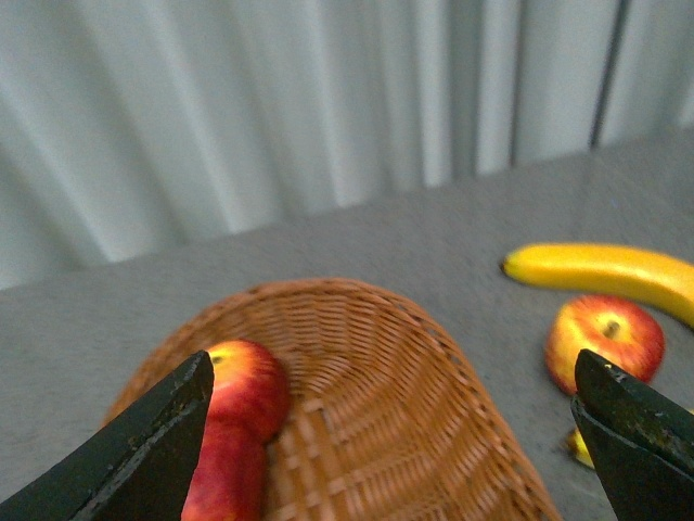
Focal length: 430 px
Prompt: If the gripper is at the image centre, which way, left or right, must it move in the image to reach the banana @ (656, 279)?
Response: right

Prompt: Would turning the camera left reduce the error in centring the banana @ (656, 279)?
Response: no

